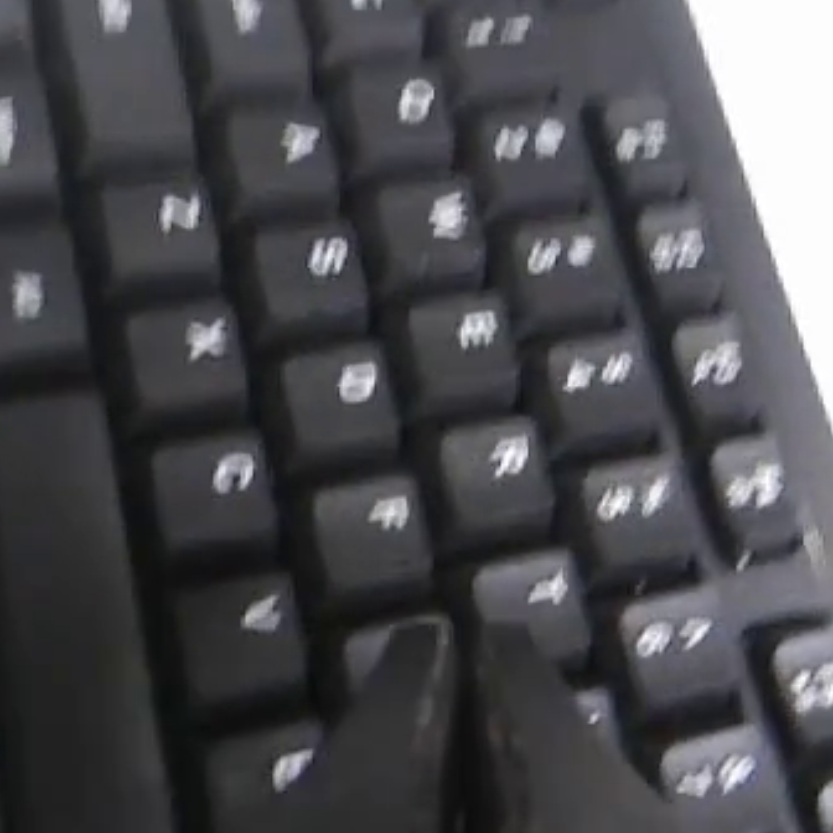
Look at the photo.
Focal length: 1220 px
Input: How much further along its pointing direction must the tool tip go to reach the level of the keyboard at (281,286)? Measure in inches. Number only.
Output: 2.6
Input: Need the vertical delta between the gripper's pointing axis and the keyboard at (281,286) in tool coordinates. Measure in inches. Number only. Positive means down.
Output: -1.3
Input: left/right distance from the fingertips to the keyboard at (281,286)
Measure in inches. Number only. Count right as positive.
Output: -0.9
